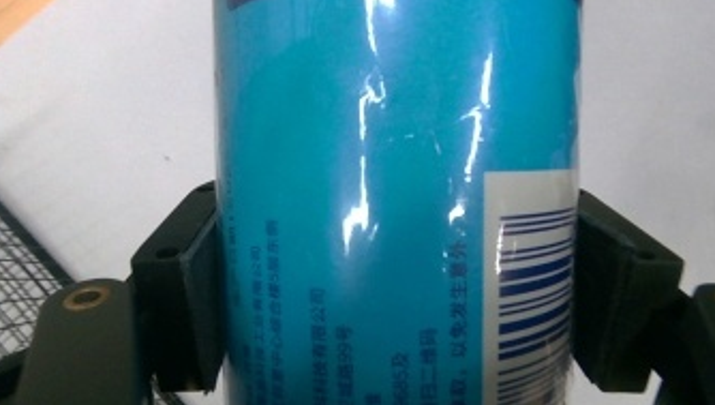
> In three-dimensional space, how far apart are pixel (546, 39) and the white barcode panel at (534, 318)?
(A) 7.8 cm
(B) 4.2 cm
(B)
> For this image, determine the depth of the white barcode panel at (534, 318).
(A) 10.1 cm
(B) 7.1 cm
(B)
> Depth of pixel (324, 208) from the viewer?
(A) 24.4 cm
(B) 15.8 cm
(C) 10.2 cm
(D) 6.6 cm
(D)
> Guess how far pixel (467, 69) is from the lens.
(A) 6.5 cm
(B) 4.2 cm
(A)
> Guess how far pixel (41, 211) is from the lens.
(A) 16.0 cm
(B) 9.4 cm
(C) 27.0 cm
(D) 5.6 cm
(C)
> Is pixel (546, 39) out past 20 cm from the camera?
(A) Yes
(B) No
(B)
